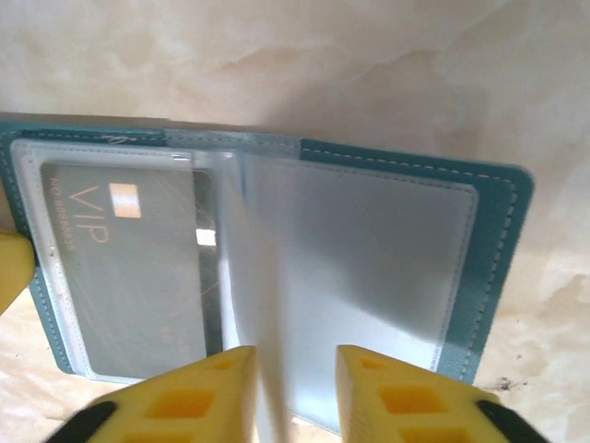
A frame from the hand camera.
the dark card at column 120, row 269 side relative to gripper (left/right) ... Left
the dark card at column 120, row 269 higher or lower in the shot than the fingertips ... Higher
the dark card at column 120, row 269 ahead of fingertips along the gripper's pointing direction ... 1.4 in
